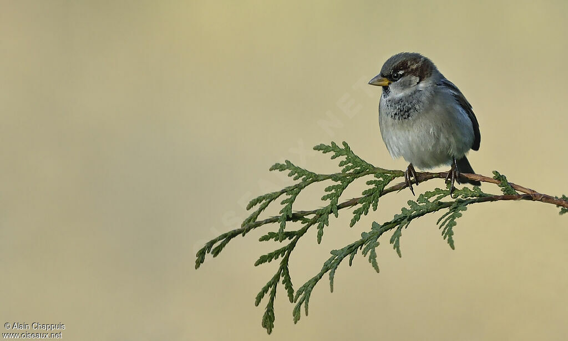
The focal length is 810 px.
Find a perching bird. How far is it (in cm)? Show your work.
Pixel: (425, 117)
Endpoints: (391, 56), (473, 184)
Span in pixels = √((473 - 391)² + (184 - 56)²) = 152 px
True span ≈ 9.1 cm
Depth = focal length · true span / span in pixels = 810 · 9.1 / 152 = 48.5 cm
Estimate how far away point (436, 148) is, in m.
0.481
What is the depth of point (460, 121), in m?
0.485
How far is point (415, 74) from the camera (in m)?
0.495
